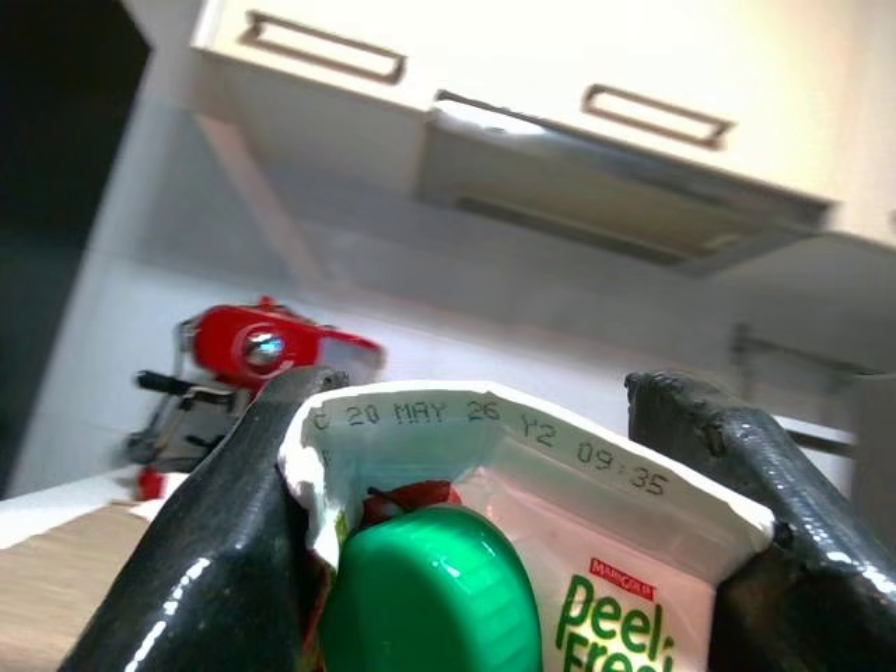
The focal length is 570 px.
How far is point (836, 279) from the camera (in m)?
0.931
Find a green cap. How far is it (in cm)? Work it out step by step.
Pixel: (430, 595)
Endpoints: (333, 589), (531, 589)
Size in pixels = 531 - 333 = 198 px
Physical size ≈ 2.3 cm
Distance from the camera = focal length × physical size / size in pixels = 570 × 2.3 / 198 = 6.6 cm
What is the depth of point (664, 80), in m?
0.773
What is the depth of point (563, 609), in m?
0.065
